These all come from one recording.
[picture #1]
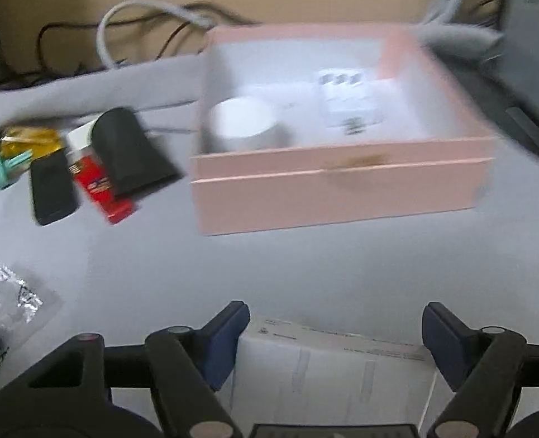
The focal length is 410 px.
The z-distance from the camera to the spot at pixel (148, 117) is 0.39 m.
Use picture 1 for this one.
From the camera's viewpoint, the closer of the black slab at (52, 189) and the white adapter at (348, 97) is the black slab.
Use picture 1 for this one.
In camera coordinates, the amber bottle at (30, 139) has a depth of 0.35 m.
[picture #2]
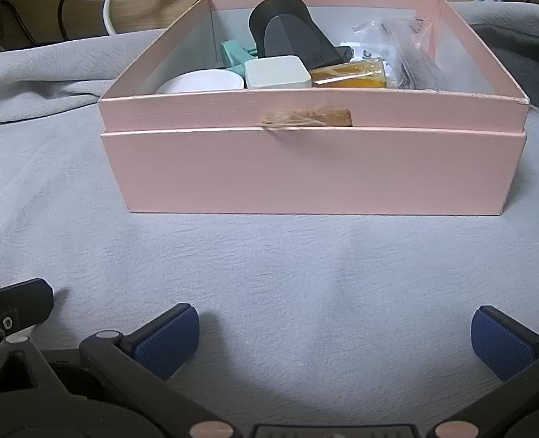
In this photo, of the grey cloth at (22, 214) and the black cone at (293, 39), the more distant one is the black cone.
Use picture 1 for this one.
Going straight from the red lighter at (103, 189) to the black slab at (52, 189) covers 0.05 m.
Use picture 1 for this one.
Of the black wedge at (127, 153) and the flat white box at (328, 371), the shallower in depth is the flat white box.
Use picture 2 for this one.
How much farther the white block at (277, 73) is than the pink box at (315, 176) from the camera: 0.04 m.
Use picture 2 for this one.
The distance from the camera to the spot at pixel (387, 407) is 0.13 m.
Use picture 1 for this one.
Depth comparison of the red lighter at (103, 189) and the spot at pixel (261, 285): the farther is the red lighter at (103, 189).
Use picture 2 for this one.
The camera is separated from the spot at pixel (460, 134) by 0.16 m.
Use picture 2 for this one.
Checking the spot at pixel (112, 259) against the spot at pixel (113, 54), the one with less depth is the spot at pixel (112, 259).
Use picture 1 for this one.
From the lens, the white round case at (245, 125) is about 0.30 m away.
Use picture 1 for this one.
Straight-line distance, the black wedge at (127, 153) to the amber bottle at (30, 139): 0.13 m.
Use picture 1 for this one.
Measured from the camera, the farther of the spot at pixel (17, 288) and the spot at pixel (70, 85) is the spot at pixel (70, 85).
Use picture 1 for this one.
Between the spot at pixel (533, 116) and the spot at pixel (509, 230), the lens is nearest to the spot at pixel (509, 230).
